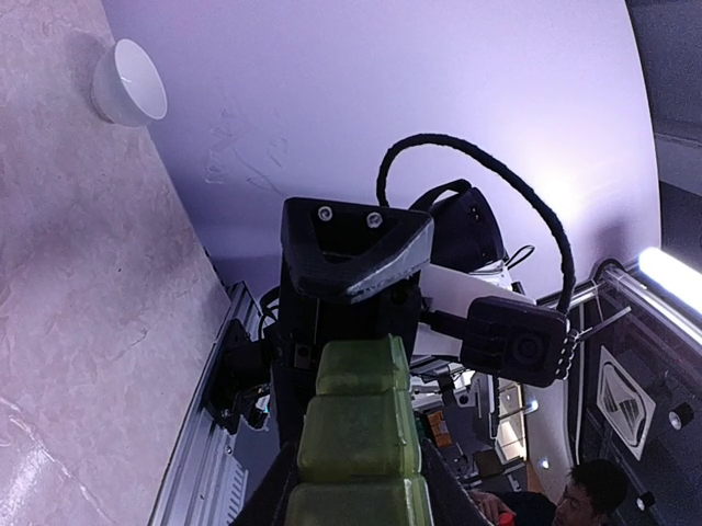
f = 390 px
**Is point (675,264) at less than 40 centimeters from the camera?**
no

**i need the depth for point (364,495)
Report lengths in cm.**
6.1 centimeters

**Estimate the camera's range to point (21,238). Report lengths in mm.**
230 millimeters

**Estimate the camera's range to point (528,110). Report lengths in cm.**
61.5 centimeters

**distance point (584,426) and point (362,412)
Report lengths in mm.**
4474 millimeters

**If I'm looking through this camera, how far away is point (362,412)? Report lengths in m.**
0.081 meters

